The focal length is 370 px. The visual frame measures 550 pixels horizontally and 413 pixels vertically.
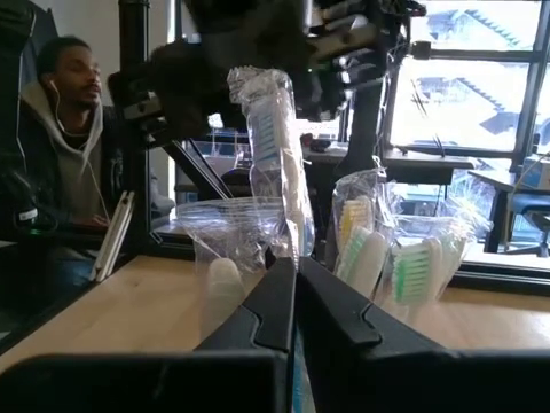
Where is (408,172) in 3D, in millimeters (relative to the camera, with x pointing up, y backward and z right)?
(92, -1015, 362)

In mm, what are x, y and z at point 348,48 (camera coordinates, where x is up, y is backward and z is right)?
(93, -218, 43)

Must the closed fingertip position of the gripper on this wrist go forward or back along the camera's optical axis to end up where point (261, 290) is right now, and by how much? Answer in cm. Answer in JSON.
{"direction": "back", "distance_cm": 3.0}

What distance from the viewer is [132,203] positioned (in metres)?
0.587

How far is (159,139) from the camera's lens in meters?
0.262

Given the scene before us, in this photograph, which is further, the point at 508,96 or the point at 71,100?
the point at 508,96

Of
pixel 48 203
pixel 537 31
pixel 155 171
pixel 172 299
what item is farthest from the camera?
pixel 537 31

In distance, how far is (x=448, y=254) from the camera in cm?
15.9

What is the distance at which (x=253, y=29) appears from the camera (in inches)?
8.12

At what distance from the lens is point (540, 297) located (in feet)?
1.791

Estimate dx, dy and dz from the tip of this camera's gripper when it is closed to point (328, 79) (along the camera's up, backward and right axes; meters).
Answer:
(0.096, -0.117, 0.025)

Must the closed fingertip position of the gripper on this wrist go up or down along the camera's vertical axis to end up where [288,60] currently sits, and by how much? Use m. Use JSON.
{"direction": "up", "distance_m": 0.103}

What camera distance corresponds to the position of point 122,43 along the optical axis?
53.6 centimetres

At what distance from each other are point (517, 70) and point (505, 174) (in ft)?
4.377

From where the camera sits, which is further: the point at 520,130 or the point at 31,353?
the point at 520,130

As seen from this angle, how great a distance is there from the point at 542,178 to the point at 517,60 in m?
1.707

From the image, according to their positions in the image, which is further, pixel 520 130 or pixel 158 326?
pixel 520 130

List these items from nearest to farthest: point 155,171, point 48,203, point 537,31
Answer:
1. point 155,171
2. point 48,203
3. point 537,31

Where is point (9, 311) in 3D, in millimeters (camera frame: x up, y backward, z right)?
(-297, -1015, -753)

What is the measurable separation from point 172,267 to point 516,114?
3466 mm

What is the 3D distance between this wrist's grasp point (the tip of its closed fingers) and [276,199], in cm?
2.6

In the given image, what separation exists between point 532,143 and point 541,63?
641mm

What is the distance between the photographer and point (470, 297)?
53.2 cm

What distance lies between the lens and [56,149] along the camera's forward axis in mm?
1071

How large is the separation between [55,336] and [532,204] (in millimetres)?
2845

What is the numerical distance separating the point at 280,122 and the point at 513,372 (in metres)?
0.109

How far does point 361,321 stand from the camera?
6.7 cm
